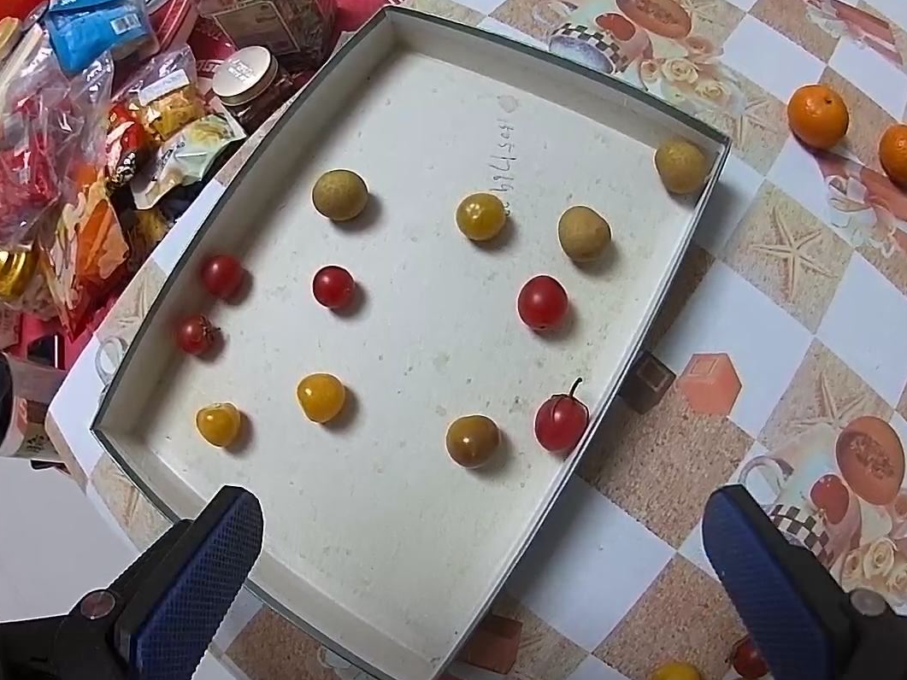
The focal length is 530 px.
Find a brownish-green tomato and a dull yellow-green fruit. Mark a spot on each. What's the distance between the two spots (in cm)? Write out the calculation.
Brownish-green tomato: pixel (472, 438), depth ≈ 21.4 cm
Dull yellow-green fruit: pixel (586, 234), depth ≈ 22.6 cm
Offset in the image plane ≈ 10.1 cm
Depth offset = 22.6 - 21.4 = 1.2 cm
Straight-line distance = √(offset in the image plane² + depth offset²) = √(10.1² + 1.2²) = 10.2 cm
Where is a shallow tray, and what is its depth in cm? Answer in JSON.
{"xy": [391, 547], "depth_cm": 22.3}
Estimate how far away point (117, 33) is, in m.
0.42
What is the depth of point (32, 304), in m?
0.46
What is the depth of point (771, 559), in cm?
7.8
